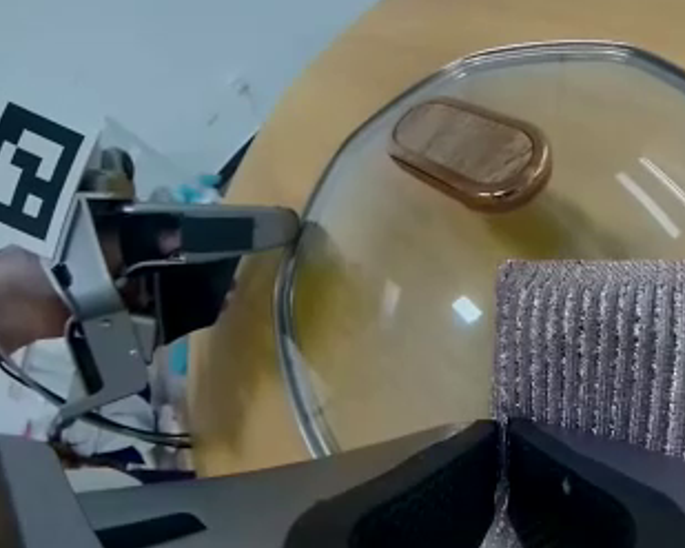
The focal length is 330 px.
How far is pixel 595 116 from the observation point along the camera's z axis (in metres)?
0.140

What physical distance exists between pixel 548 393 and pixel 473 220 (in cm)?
10.4

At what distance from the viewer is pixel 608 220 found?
0.390 ft

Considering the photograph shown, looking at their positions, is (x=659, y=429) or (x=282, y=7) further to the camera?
(x=282, y=7)

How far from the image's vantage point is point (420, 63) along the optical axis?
0.883 feet

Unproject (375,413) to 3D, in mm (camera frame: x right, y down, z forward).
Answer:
(13, 69, 166)

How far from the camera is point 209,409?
0.265m

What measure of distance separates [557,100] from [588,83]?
0.025 meters

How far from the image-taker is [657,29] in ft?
0.429

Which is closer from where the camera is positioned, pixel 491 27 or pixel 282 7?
pixel 491 27

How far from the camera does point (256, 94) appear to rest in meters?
1.949

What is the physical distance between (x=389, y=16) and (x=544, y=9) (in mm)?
209

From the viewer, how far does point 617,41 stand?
14.9 centimetres

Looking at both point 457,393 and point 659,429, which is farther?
point 457,393

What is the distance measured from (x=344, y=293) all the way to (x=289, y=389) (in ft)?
0.204

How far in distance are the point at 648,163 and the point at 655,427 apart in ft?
0.424

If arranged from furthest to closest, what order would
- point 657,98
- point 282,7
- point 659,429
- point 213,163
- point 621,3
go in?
point 213,163 > point 282,7 > point 621,3 > point 657,98 > point 659,429

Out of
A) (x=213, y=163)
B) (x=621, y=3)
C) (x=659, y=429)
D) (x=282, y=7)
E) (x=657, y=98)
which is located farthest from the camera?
(x=213, y=163)

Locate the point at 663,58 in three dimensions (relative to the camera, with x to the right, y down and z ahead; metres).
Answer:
(0.178, -0.138, 0.116)

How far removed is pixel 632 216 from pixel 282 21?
2.087m

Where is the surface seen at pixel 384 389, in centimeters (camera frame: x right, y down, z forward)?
(1.8, 5.7, 16.7)

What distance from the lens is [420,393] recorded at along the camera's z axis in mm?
154

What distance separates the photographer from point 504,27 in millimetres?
225
